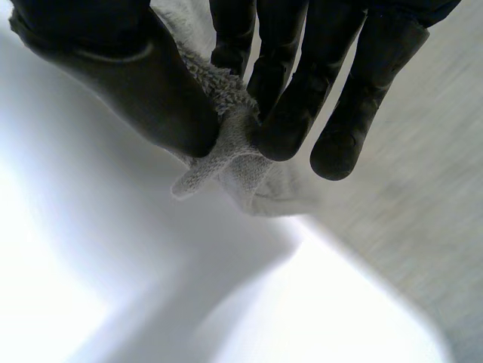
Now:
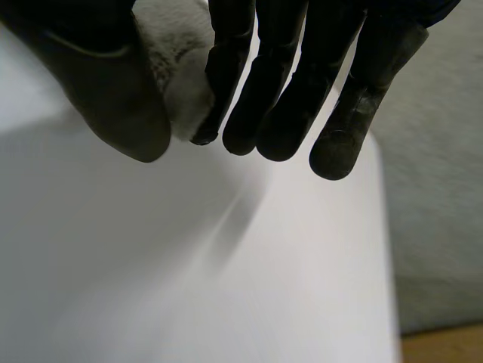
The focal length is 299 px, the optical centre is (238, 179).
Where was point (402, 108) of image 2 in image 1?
[470, 302]
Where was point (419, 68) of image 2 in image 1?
[475, 265]
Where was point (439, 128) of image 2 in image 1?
out of view
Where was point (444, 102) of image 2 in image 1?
out of view
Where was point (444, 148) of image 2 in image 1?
out of view
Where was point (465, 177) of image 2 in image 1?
out of view
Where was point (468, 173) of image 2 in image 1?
out of view
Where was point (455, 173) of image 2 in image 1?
out of view
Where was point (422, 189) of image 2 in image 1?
out of view
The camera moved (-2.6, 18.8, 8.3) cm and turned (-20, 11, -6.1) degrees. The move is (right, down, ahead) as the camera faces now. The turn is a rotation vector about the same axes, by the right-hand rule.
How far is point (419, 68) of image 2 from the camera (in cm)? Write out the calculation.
Match in image 1: (475, 265)
Lens distortion: small
With the camera's turn undone = (475, 265) rotated by (20, -11, 6.1) degrees = (382, 173)
Shift in y = 173 - 68 = 105 px
Pixels from centre = 173 - 179 = -6 px
Depth = (focal length × move down - pixels from centre × move ahead) / shift = (299 × 18.8 - (-6) × 8.3) / 105 = (5621.2 - (-49.8)) / 105 = 5671 / 105 = 54.0 cm
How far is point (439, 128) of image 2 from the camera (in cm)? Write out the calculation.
Match in image 1: out of view, so can't triangulate
Depth by eye ≈ 56.7 cm
